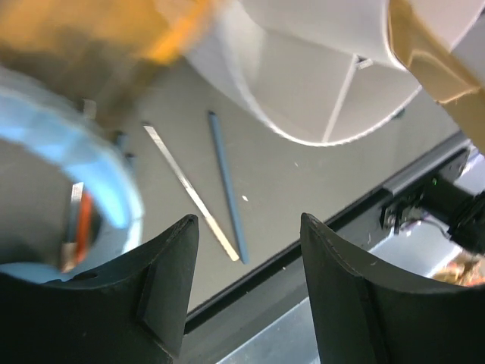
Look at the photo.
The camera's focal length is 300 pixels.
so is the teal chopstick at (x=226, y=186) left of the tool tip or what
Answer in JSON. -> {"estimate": true}
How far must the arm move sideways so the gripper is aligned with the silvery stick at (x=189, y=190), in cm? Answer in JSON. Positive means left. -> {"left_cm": 5}
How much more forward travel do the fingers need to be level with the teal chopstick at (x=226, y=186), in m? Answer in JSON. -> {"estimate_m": 0.08}
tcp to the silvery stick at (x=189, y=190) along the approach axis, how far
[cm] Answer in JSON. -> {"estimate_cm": 7}
